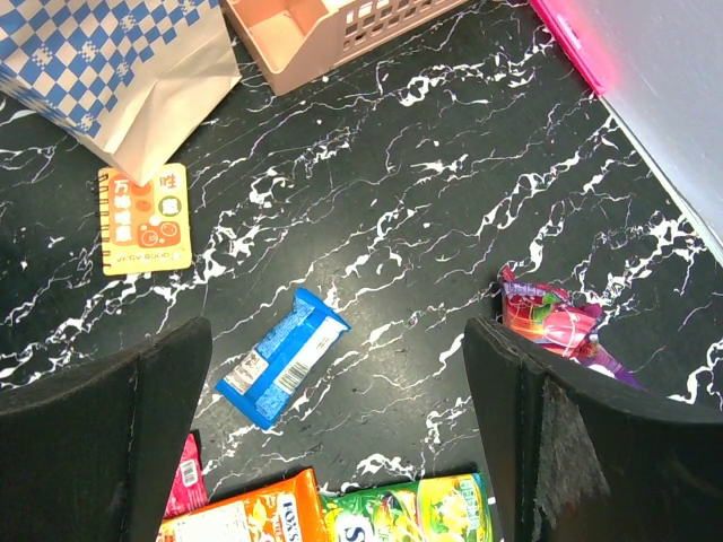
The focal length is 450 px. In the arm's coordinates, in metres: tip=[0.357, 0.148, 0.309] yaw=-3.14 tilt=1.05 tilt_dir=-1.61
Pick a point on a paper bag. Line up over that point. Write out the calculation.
Paper bag: pixel (129, 73)
Spot straight below the gripper: (320, 342)
Offset right in the image ≈ -0.147 m
Offset up in the image ≈ 0.193 m
Image right, in the arm's axes = (cos(yaw), sin(yaw)) = (cos(-3.14), sin(-3.14)) = (-1.000, -0.002)
Image up, in the arm's axes = (-sin(yaw), cos(yaw)) = (0.002, -1.000)
Move = offset right × image right + offset up × image up = -0.147 × (-1.000, -0.002) + 0.193 × (0.002, -1.000) = (0.147, -0.193) m
New position = tip + move = (0.357, 0.148) + (0.147, -0.193) = (0.504, -0.045) m
Distance to move = √(0.147² + (-0.193)²) = 0.243 m
Lined up to begin with (within 0.02 m)? 0.243 ≥ 0.02, so no
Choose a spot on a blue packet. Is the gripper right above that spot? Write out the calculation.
Blue packet: pixel (267, 377)
Spot straight below the gripper: (320, 342)
Offset right in the image ≈ -0.048 m
Offset up in the image ≈ -0.032 m
Image right, in the arm's axes = (cos(yaw), sin(yaw)) = (cos(-3.14), sin(-3.14)) = (-1.000, -0.002)
Image up, in the arm's axes = (-sin(yaw), cos(yaw)) = (0.002, -1.000)
Move = offset right × image right + offset up × image up = -0.048 × (-1.000, -0.002) + (-0.032) × (0.002, -1.000) = (0.048, 0.032) m
New position = tip + move = (0.357, 0.148) + (0.048, 0.032) = (0.405, 0.180) m
Distance to move = √(0.048² + 0.032²) = 0.058 m
Lined up (within 0.02 m)? 0.058 ≥ 0.02, so no
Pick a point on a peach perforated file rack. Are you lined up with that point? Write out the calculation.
Peach perforated file rack: pixel (314, 28)
Spot straight below the gripper: (320, 342)
Offset right in the image ≈ -0.012 m
Offset up in the image ≈ 0.272 m
Image right, in the arm's axes = (cos(yaw), sin(yaw)) = (cos(-3.14), sin(-3.14)) = (-1.000, -0.002)
Image up, in the arm's axes = (-sin(yaw), cos(yaw)) = (0.002, -1.000)
Move = offset right × image right + offset up × image up = -0.012 × (-1.000, -0.002) + 0.272 × (0.002, -1.000) = (0.013, -0.272) m
New position = tip + move = (0.357, 0.148) + (0.013, -0.272) = (0.370, -0.124) m
Distance to move = √(0.013² + (-0.272)²) = 0.272 m
Lined up (within 0.02 m)? 0.272 ≥ 0.02, so no
